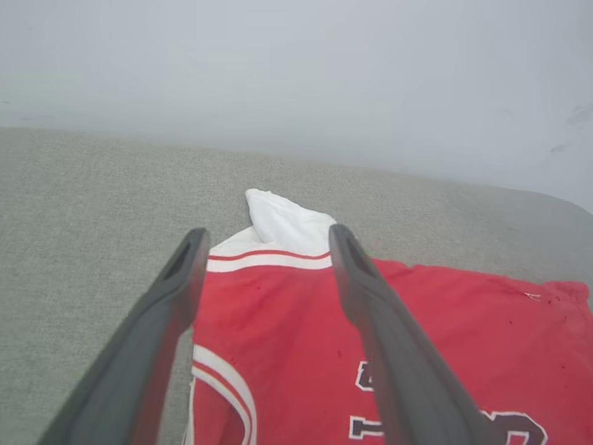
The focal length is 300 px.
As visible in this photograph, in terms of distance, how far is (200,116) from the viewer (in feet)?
1.739

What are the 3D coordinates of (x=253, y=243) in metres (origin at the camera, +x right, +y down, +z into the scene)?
(-0.040, 0.019, 0.281)

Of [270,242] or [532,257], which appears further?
[532,257]

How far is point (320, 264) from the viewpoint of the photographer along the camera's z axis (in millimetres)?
283

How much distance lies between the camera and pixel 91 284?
231 millimetres

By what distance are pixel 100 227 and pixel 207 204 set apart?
0.102 metres

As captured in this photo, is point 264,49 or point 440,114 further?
point 440,114

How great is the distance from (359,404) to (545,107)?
70.5 centimetres

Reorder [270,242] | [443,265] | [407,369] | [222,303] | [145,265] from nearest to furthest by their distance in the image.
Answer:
[407,369] → [222,303] → [145,265] → [270,242] → [443,265]

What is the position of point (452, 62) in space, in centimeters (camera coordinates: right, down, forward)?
(27.0, -27.7, 51.9)

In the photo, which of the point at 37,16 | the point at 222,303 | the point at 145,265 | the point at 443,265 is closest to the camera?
the point at 222,303

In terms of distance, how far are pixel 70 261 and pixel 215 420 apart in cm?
17.4

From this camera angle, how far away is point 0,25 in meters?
0.390

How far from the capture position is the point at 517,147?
2.215 ft

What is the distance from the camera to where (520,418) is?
239 millimetres

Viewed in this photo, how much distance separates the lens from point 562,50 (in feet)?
1.724

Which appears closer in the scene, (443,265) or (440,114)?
(443,265)

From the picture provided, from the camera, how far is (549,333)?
12.16 inches

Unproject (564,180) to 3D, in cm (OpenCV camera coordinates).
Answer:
(68.6, -10.8, 77.4)

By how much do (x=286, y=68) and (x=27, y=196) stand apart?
1.298 ft

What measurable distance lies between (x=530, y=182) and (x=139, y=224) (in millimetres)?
884

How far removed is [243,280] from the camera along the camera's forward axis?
0.240 metres

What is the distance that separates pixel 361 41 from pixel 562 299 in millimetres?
443
